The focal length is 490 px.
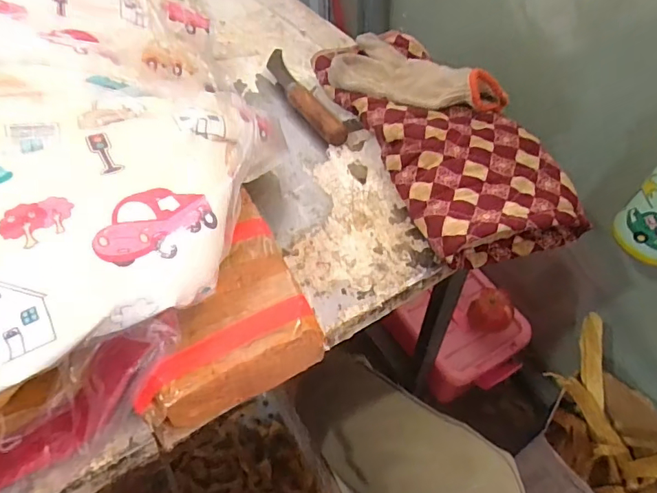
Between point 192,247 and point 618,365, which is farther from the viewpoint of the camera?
point 618,365

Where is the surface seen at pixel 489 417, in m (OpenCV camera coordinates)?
(0.291, 0.309, 0.864)

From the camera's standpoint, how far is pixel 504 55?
75.2cm

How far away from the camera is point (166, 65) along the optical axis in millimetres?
527

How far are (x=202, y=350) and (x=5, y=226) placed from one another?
0.432 feet

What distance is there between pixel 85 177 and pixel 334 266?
0.661 ft

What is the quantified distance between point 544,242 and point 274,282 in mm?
258

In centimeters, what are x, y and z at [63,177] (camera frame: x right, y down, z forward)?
(-16.2, -4.3, 31.1)

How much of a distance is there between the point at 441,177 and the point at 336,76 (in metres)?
0.181

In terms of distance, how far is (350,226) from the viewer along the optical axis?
0.456m

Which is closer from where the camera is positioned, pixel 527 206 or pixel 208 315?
pixel 208 315

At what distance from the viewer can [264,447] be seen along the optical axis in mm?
833

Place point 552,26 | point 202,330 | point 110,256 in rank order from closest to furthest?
point 110,256 < point 202,330 < point 552,26

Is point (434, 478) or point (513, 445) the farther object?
point (513, 445)

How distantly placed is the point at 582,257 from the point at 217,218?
0.596m

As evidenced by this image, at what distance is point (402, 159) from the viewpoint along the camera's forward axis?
0.468 metres

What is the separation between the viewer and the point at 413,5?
0.842 m

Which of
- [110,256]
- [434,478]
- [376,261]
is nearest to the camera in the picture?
[110,256]

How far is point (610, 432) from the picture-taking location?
67.2 centimetres

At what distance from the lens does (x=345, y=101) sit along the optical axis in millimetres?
533

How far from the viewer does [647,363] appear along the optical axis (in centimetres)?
70.2

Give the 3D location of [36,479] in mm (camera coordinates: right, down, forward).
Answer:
(-181, 145, 315)

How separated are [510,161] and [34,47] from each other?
0.420 m
